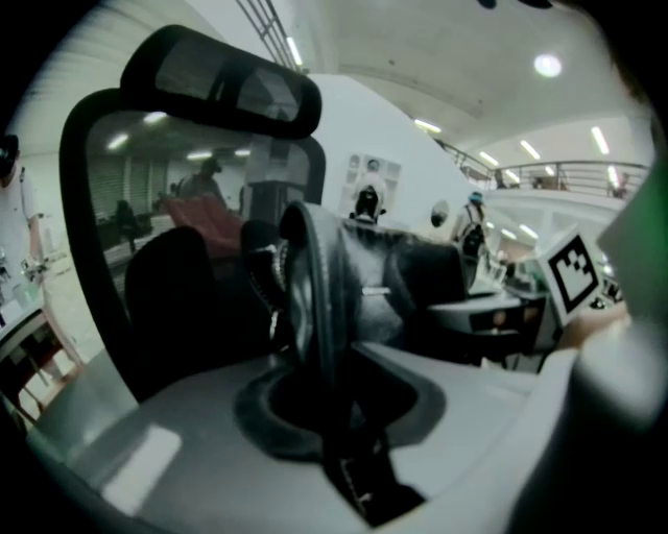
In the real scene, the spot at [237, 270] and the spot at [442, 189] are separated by 3.37 metres, point to point.
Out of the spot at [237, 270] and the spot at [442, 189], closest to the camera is the spot at [237, 270].
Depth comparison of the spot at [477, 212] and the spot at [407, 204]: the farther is the spot at [407, 204].
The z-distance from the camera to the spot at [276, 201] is 0.29 metres.
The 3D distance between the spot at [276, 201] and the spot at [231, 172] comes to 0.10 metres.
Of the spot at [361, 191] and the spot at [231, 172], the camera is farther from the spot at [361, 191].
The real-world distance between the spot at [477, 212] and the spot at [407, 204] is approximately 1.26 metres.
